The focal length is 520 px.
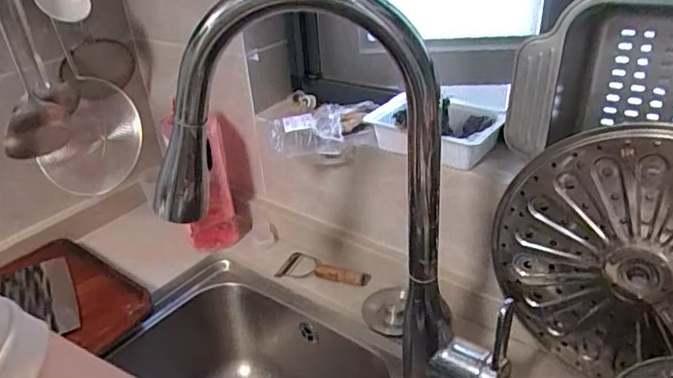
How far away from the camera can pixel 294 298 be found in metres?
0.766

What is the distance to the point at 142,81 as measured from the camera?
0.942 m

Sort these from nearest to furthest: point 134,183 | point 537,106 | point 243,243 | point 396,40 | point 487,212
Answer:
point 396,40 < point 537,106 < point 487,212 < point 243,243 < point 134,183

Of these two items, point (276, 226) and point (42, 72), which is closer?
point (42, 72)

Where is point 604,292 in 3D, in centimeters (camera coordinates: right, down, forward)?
(27.2, 10.5, 53.6)

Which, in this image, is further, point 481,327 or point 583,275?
point 481,327

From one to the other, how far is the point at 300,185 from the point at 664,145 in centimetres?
46.8

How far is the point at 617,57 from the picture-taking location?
21.02 inches

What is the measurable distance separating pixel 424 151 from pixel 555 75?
0.168 metres

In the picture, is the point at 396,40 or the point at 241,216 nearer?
the point at 396,40

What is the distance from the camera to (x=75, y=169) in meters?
0.844

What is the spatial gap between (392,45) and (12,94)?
1.929ft

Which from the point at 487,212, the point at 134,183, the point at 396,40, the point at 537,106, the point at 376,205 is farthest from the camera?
the point at 134,183

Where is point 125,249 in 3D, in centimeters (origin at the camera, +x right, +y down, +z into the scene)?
(-34.3, 9.8, 83.4)

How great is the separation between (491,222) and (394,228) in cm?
14.6

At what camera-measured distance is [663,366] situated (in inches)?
19.12

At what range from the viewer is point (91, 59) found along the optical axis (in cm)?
81.5

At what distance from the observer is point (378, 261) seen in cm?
73.0

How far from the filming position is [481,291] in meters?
0.642

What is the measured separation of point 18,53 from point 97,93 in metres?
0.130

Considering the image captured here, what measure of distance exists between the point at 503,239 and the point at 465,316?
0.129m

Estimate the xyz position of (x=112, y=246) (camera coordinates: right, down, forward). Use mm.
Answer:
(-371, 96, 852)

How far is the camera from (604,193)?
0.507 meters
